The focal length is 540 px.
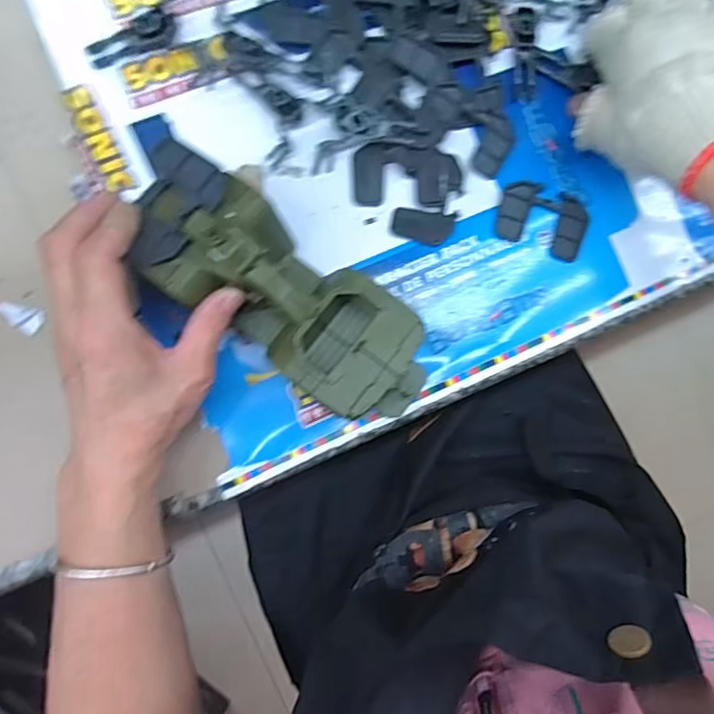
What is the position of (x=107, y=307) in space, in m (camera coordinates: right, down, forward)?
(-0.123, -0.023, 0.314)

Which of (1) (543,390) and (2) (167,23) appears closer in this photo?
(2) (167,23)

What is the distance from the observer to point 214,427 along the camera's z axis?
394 mm

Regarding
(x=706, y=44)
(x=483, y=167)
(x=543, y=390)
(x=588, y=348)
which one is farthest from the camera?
(x=588, y=348)

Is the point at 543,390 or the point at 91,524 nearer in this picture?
the point at 91,524

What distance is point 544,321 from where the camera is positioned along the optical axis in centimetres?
38.8

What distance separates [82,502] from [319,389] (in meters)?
0.140

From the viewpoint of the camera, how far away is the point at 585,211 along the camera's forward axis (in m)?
0.388

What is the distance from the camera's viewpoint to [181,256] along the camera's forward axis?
1.110 feet

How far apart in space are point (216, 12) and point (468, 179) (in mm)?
204

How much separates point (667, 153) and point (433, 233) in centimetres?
16.1

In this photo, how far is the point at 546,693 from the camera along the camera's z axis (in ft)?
0.710

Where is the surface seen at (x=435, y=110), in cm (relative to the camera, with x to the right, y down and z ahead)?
(5.9, -17.1, 38.9)

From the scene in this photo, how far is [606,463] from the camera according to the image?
47.5 centimetres

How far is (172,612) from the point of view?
33.5 cm

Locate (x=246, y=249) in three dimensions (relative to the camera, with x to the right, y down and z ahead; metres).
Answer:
(-0.057, -0.059, 0.330)

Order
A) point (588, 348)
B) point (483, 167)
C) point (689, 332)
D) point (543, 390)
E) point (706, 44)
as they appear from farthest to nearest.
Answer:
point (588, 348) → point (689, 332) → point (543, 390) → point (483, 167) → point (706, 44)

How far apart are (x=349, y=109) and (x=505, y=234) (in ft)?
0.443

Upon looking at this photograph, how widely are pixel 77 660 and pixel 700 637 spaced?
0.316m

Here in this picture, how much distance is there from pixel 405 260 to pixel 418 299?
29mm

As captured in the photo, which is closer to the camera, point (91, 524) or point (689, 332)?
point (91, 524)

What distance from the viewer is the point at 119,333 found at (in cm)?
31.7

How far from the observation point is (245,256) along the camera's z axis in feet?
1.083
